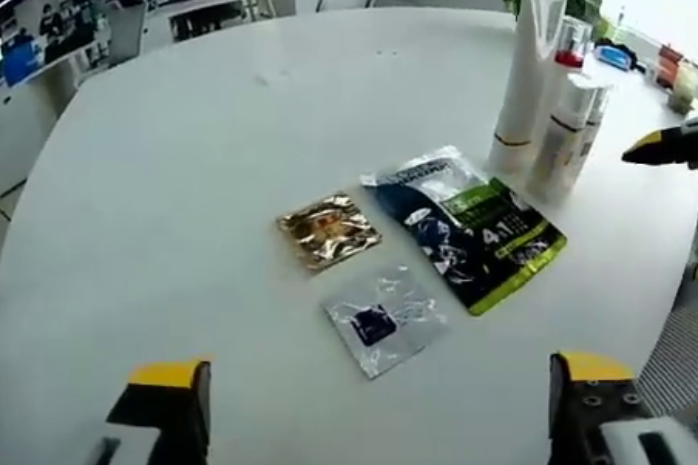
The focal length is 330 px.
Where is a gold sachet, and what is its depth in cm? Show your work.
Pixel: (329, 229)
Edge pixels: (296, 246), (363, 214)
Apparent size = √((363 - 296)² + (246 - 214)²) = 74 px
Real size ≈ 6.0 cm
Distance from the camera = focal length × real size / apparent size = 330 × 6.0 / 74 = 26.8 cm
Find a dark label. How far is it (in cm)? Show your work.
Pixel: (383, 319)
Edge pixels: (356, 334), (388, 315)
Apparent size = √((388 - 356)² + (334 - 315)²) = 37 px
Real size ≈ 2.4 cm
Distance from the camera = focal length × real size / apparent size = 330 × 2.4 / 37 = 21.4 cm
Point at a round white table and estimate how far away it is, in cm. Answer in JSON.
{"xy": [179, 152], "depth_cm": 33.4}
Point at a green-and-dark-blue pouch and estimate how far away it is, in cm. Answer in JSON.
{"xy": [470, 226], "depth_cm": 25.4}
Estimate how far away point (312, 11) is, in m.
2.426
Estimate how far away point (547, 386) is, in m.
0.163
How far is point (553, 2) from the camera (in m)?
0.207
